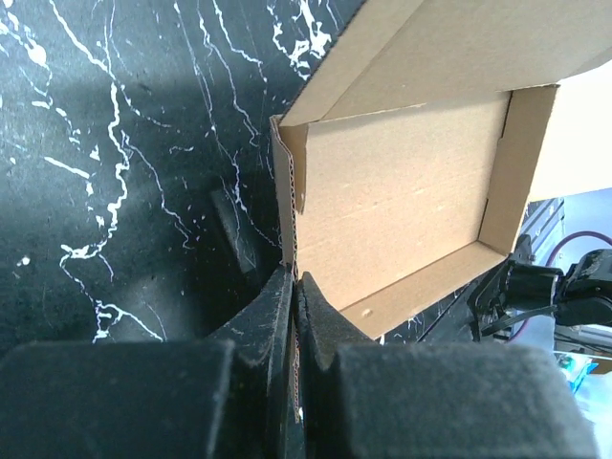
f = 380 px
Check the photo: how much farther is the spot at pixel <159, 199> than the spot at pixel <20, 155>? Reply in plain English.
The gap is 3.9 centimeters.
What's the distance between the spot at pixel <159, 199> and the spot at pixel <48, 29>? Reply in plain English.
Approximately 8.0 centimeters.
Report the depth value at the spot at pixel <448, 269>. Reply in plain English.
Maybe 27.7 centimeters.
